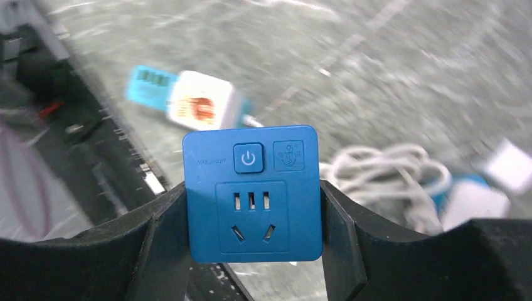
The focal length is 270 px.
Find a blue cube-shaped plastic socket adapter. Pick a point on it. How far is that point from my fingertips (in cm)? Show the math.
Where the fingertips would meet: at (260, 183), depth ≈ 14.9 cm
Blue cube-shaped plastic socket adapter: at (251, 168), depth ≈ 11.4 cm
Forward = object depth − fingertip depth = 11.4 − 14.9 = -3.5 cm
Right of the fingertips ≈ -0.2 cm
Down from the fingertips ≈ -1.0 cm
Total distance = √(forward² + right² + down²) = √((-3.5)² + (-0.2)² + (-1.0)²) = 3.6 cm
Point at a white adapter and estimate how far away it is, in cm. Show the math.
Location: (475, 200)
Edge pixels: (443, 208), (504, 194)
Span in the image = √((504 − 443)² + (208 − 194)²) = 63 px
Actual span ≈ 6.5 cm
Distance = focal length × actual span / span in the image = 270 × 6.5 / 63 = 27.9 cm
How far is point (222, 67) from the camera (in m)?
0.367
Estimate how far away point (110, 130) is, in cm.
38.8
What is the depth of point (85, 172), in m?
0.389
